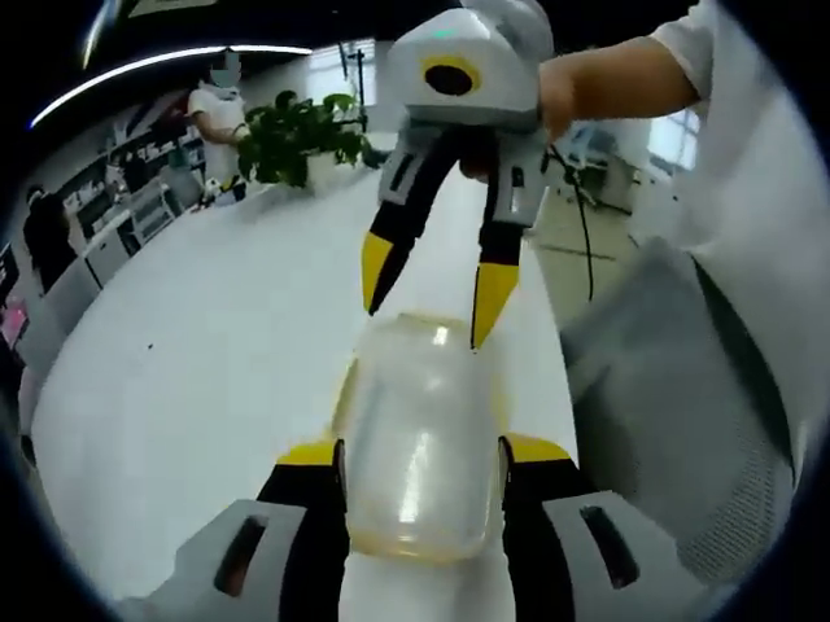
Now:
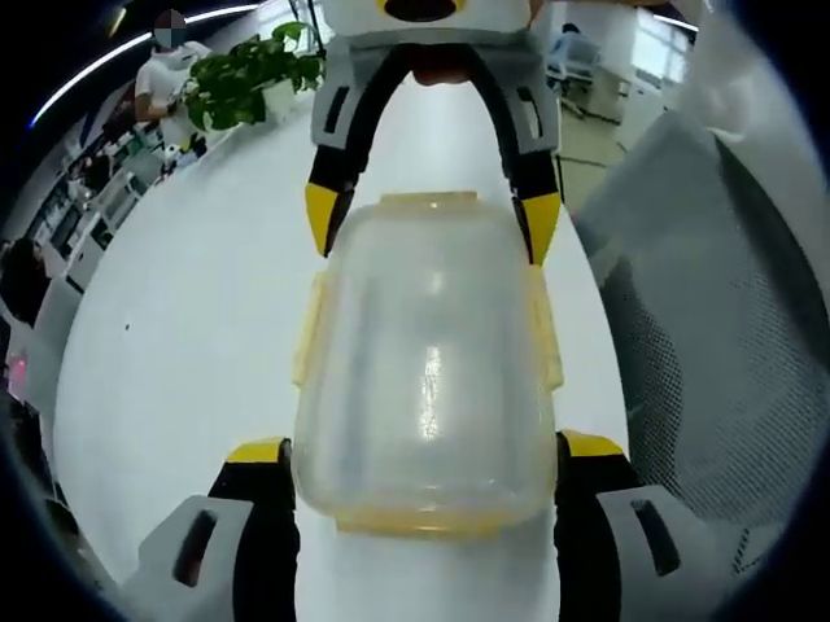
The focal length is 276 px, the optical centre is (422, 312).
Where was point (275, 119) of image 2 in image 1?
[313, 189]
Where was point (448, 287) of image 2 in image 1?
[446, 387]
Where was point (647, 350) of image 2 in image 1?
[612, 449]
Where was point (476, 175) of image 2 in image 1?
hidden
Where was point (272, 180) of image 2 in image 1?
[306, 255]
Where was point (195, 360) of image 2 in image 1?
[217, 402]
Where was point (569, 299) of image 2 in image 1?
[546, 406]
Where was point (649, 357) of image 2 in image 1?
[612, 454]
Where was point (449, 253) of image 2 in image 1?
[451, 359]
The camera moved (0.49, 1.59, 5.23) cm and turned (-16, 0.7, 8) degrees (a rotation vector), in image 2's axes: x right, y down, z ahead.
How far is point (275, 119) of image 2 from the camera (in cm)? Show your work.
Same point in image 1: (313, 189)
Lens distortion: too large to triangulate
Depth by eye ≈ 45.6 cm
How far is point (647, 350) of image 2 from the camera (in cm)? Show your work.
Same point in image 1: (612, 449)
Lens distortion: too large to triangulate
Depth by eye ≈ 17.9 cm
